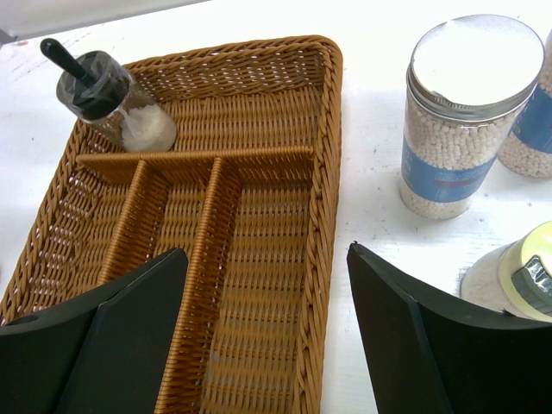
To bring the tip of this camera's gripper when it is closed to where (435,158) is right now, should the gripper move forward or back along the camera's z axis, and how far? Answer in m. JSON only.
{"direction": "forward", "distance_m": 0.053}

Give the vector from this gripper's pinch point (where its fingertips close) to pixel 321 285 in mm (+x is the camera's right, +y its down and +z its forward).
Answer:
(34, 32, 79)

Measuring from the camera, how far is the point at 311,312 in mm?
226

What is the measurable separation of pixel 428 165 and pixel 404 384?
160mm

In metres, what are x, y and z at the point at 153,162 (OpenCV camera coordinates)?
(-0.120, -0.046, 0.327)

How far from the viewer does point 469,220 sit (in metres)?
0.275

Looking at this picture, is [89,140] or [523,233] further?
[89,140]

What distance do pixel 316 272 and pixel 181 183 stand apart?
7.77 inches

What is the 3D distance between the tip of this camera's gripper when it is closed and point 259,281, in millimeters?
158

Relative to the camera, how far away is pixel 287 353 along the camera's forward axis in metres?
0.269

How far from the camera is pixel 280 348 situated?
273mm

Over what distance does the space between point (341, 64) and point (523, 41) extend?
0.162 meters

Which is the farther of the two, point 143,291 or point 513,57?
point 513,57

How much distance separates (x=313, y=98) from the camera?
0.352m

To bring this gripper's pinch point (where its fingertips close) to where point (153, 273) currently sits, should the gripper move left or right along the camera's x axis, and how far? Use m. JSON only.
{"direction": "left", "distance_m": 0.036}

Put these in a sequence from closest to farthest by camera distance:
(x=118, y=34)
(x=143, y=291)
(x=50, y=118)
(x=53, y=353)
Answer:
(x=53, y=353) < (x=143, y=291) < (x=50, y=118) < (x=118, y=34)

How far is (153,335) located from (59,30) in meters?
0.724

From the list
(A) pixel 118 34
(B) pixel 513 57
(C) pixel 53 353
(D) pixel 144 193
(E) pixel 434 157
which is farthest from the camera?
(A) pixel 118 34

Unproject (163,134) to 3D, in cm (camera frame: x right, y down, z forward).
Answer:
(-12.6, -8.3, 37.4)

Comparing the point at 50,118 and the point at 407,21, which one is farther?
the point at 50,118

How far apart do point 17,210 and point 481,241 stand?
1.758 ft

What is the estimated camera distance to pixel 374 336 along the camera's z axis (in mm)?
109

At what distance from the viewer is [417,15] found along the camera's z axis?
373 millimetres

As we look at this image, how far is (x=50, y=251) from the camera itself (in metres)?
0.337

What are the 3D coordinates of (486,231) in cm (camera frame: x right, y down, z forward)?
(16.7, 1.7, 26.9)

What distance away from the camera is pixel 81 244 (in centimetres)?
36.6

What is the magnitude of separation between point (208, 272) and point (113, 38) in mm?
459
